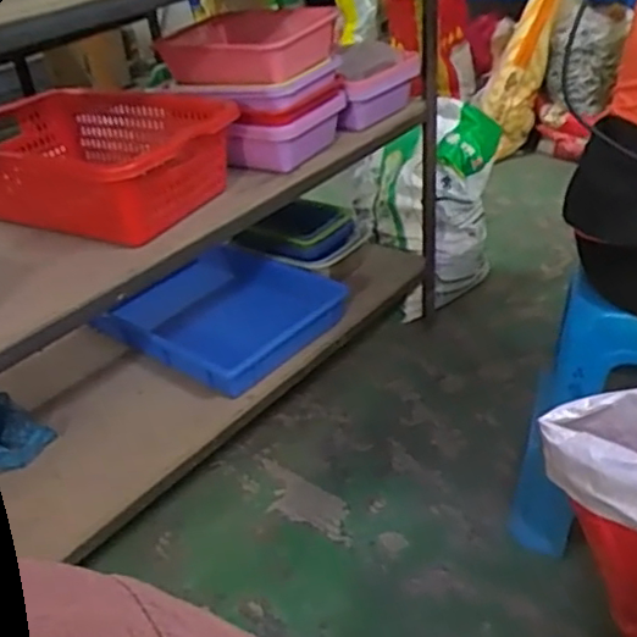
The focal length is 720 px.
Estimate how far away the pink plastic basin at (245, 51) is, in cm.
132.4
